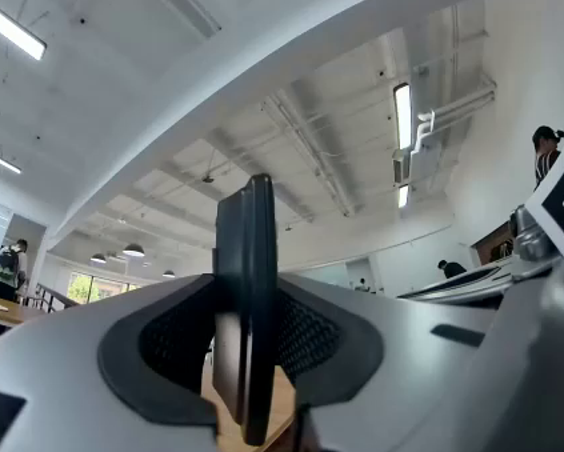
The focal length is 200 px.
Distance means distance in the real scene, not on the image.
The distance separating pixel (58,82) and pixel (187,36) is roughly 2.18 m.
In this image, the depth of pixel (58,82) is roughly 1.27 m.
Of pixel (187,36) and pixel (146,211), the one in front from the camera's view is pixel (187,36).
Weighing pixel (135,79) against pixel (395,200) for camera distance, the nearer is pixel (135,79).
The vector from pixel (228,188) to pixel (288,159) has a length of 1.71 m.
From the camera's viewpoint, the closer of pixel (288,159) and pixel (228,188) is pixel (288,159).
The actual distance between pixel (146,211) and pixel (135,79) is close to 4.06 m.
